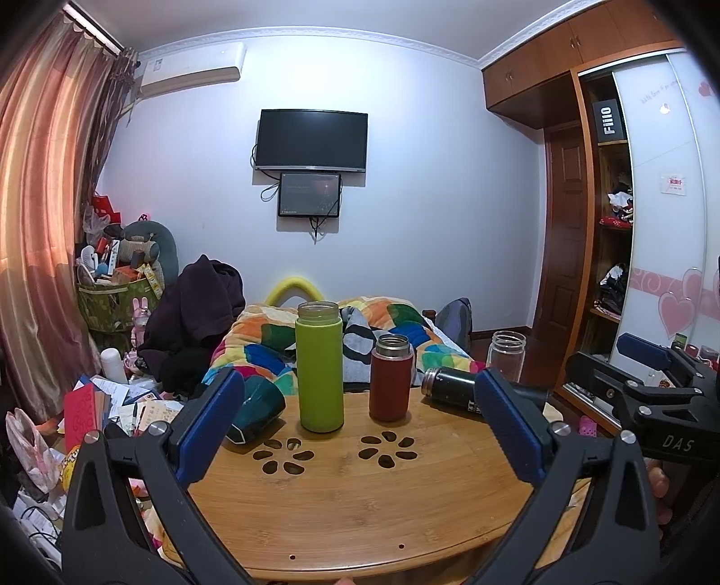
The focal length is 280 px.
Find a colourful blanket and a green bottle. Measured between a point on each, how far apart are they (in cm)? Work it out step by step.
Colourful blanket: at (258, 344), depth ~ 83.4 cm
Green bottle: at (318, 327), depth ~ 32.9 cm
Difference in the image plane ~ 30.3 cm
Depth difference = 83.4 - 32.9 = 50.5 cm
Straight-line distance = sqrt(difference in the image plane**2 + depth difference**2) = sqrt(30.3**2 + 50.5**2) = 58.9 cm
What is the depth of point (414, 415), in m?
0.400
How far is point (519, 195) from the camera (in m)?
2.084
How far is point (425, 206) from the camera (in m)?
1.929
